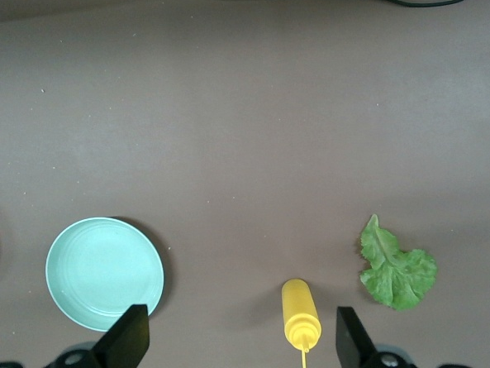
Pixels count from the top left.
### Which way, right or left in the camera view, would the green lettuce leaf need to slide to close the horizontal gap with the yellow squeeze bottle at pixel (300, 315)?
left

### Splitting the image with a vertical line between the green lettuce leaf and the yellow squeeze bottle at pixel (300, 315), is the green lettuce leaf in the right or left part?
right

